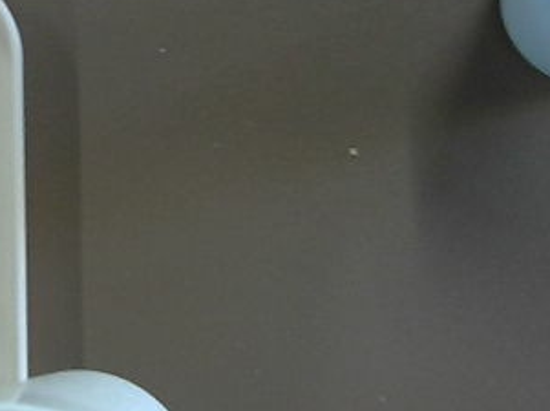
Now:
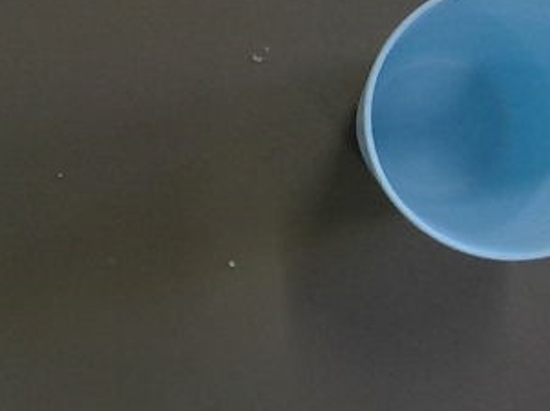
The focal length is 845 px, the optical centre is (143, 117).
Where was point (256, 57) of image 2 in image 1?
out of view
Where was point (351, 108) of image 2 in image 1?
out of view
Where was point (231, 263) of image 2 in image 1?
[352, 151]
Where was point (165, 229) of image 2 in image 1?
[277, 111]
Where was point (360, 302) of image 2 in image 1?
[498, 197]
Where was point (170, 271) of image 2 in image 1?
[282, 157]
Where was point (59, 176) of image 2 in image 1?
[161, 50]
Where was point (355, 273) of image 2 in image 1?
[493, 164]
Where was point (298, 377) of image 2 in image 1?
[424, 279]
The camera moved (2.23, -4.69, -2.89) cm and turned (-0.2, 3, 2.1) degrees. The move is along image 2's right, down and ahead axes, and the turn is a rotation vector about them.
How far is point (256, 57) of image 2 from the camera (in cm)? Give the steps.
In image 1: out of view, so can't triangulate
Depth by eye ≈ 31.8 cm
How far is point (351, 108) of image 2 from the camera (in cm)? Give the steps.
In image 1: out of view, so can't triangulate
Depth by eye ≈ 31.4 cm
